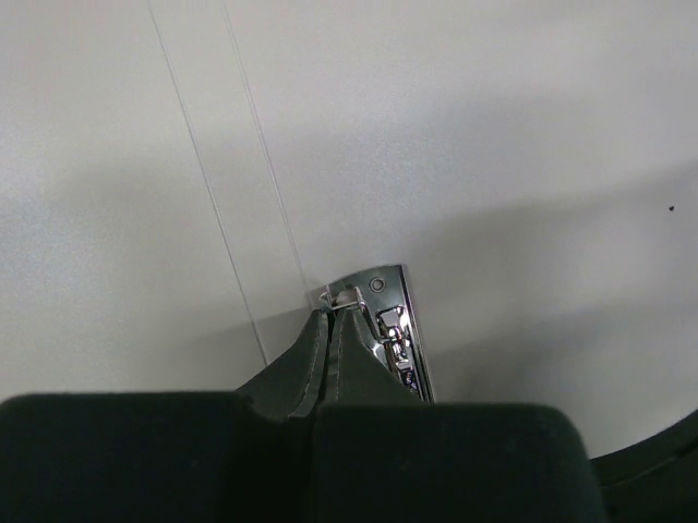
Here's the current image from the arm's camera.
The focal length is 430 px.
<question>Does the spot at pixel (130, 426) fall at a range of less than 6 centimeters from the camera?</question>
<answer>Yes.</answer>
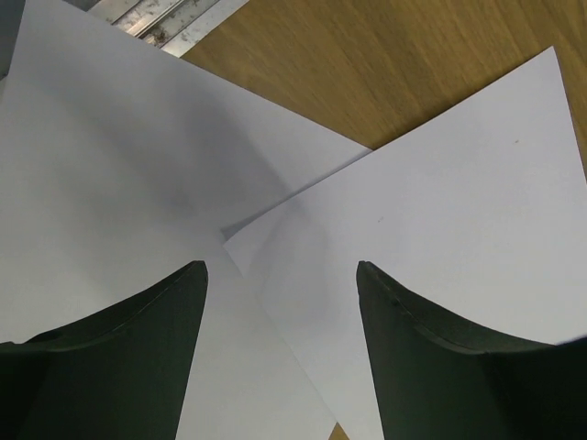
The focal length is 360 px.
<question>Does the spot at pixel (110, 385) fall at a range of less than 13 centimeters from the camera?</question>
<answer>Yes.</answer>
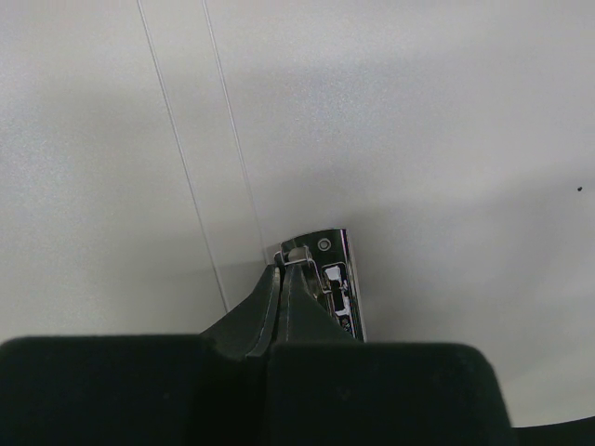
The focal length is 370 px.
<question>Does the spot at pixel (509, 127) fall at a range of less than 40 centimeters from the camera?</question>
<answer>Yes.</answer>
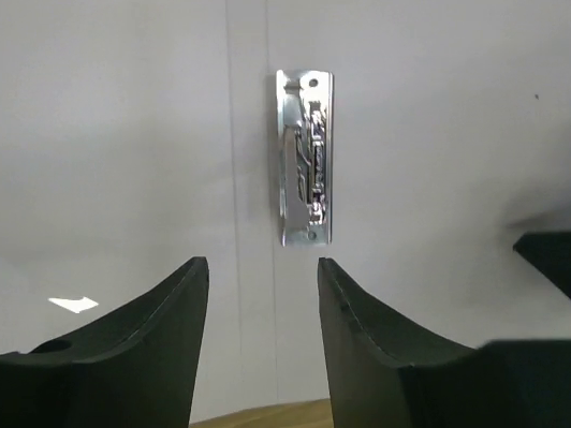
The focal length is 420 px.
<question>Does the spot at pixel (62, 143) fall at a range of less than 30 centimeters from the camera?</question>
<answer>Yes.</answer>
